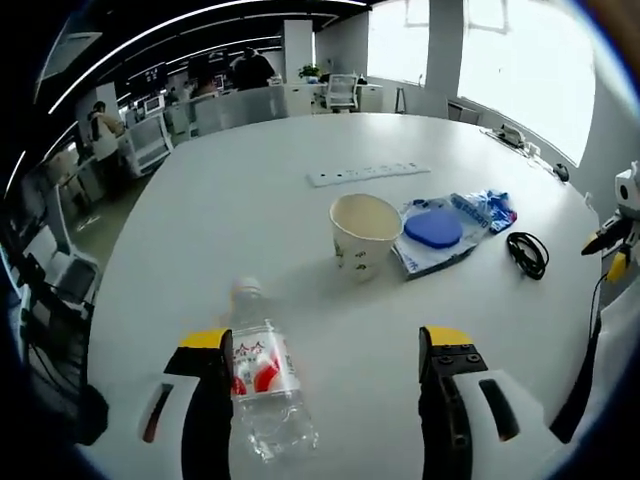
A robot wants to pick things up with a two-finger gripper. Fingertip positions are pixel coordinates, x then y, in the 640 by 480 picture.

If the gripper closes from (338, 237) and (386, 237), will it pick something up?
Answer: No

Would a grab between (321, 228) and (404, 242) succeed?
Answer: Yes

